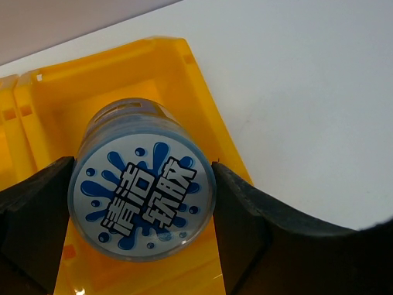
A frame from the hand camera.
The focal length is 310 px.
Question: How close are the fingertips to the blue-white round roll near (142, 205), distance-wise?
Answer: 29 millimetres

